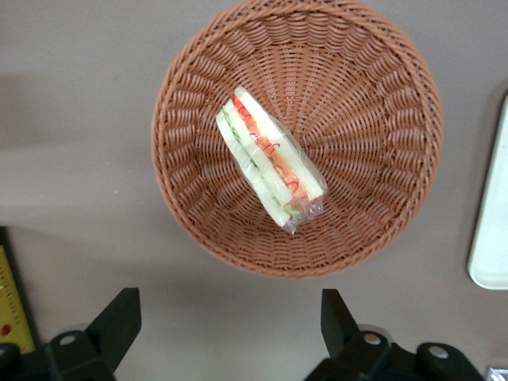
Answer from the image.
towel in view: No.
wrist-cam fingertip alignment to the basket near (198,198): Left 5 cm and up 1 cm.
